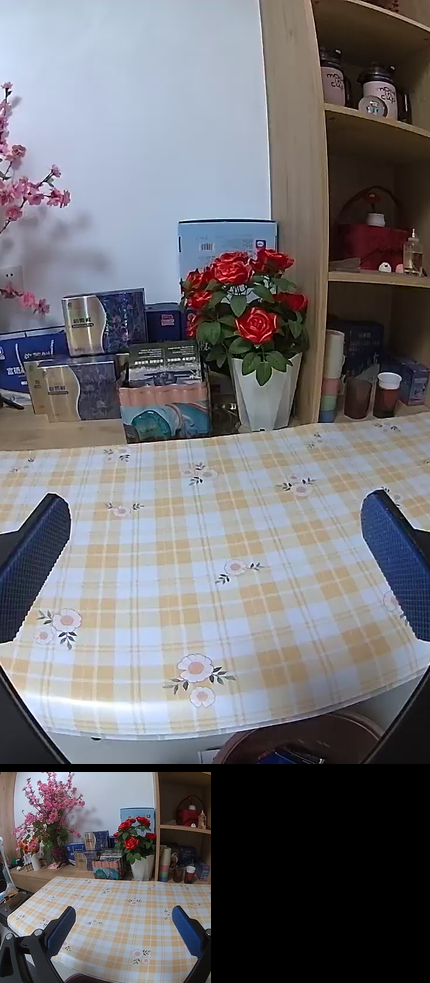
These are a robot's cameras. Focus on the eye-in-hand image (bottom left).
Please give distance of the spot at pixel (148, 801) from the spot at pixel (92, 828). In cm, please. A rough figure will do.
57
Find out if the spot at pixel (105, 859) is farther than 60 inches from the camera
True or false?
false
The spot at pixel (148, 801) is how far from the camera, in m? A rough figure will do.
0.79
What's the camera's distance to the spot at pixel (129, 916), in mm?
490
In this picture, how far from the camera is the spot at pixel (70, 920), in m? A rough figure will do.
0.11
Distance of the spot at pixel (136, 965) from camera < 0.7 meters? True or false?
true
